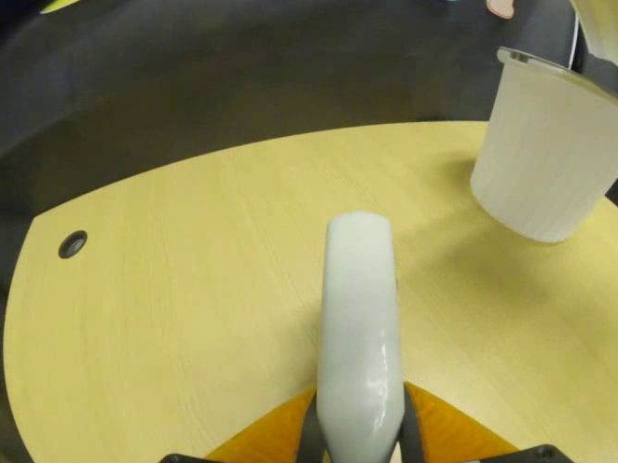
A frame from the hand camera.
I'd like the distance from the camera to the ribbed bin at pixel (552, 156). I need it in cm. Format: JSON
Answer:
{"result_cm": 23.3}
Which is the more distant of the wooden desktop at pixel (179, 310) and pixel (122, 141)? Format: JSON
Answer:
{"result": "pixel (122, 141)"}
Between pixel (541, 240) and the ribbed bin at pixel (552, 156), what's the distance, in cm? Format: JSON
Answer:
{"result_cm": 15.0}
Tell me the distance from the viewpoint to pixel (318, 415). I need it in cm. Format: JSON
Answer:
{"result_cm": 10.5}
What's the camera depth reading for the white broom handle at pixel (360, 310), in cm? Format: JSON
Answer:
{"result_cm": 12.5}
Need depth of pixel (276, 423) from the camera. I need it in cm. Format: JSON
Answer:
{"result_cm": 10.0}
